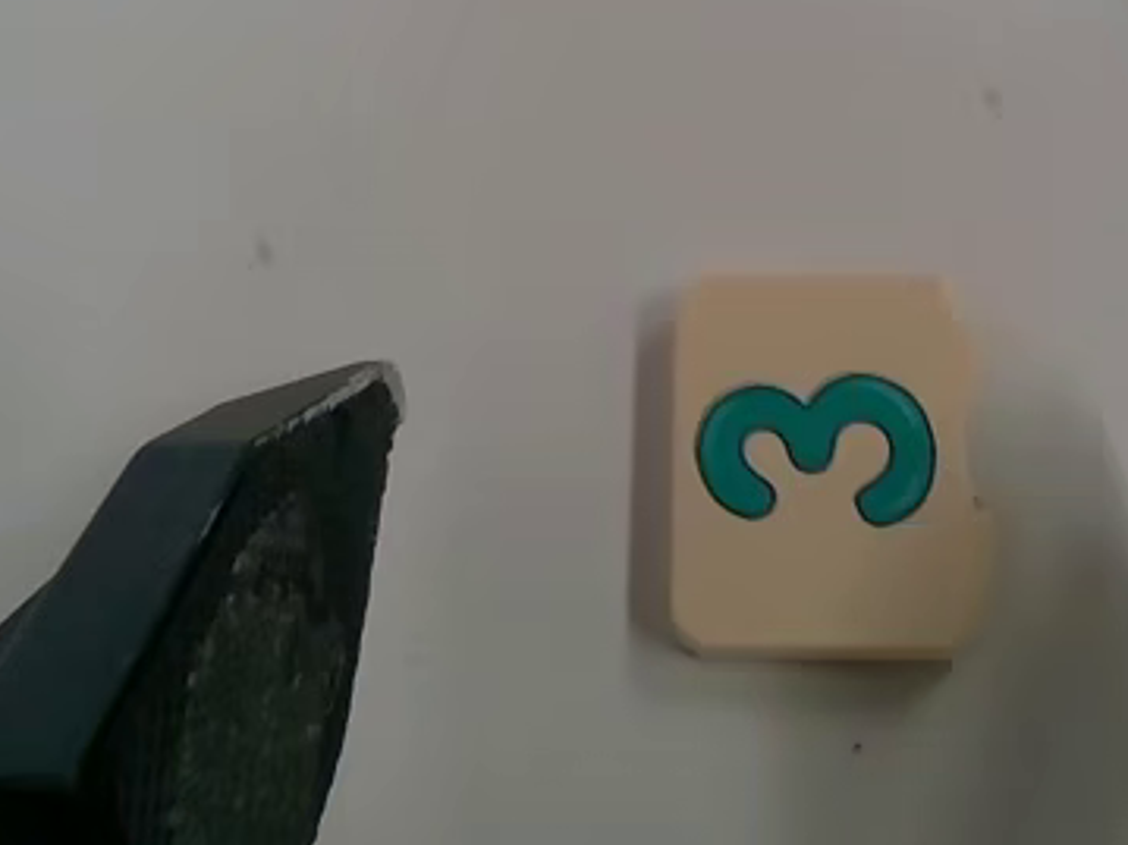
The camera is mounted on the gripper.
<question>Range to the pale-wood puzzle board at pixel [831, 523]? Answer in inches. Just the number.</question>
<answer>4.4</answer>
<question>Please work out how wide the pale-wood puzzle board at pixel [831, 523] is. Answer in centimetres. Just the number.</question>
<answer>2.7</answer>
